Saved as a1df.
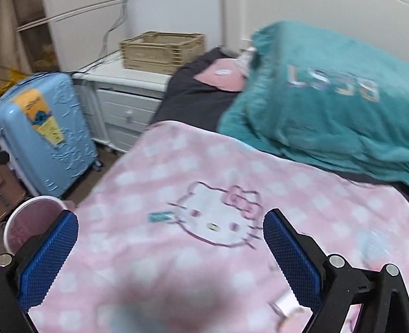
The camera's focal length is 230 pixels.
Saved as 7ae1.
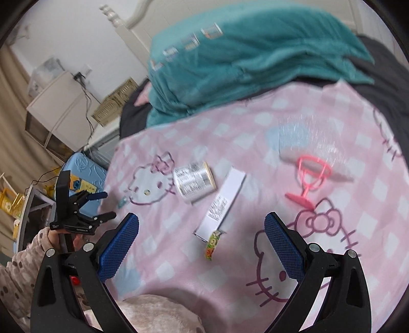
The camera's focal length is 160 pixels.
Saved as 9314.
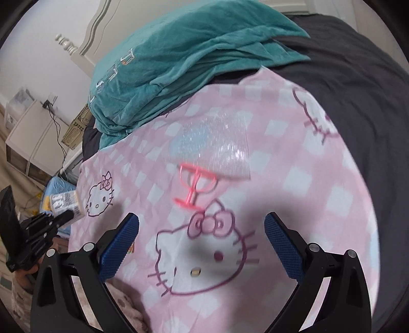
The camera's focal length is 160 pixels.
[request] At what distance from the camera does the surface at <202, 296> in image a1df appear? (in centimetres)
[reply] 30.8
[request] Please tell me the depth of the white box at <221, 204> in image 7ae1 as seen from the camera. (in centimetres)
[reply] 24.0
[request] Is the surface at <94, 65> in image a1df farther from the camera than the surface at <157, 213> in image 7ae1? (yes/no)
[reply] Yes.
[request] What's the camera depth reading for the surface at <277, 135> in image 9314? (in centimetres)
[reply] 22.4
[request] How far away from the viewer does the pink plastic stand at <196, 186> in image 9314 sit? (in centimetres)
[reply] 25.7
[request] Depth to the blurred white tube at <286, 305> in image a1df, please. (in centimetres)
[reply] 28.1
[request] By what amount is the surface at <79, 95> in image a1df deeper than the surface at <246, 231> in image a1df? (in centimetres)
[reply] 58.1
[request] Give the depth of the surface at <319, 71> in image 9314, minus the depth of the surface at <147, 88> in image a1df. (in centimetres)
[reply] -55.3
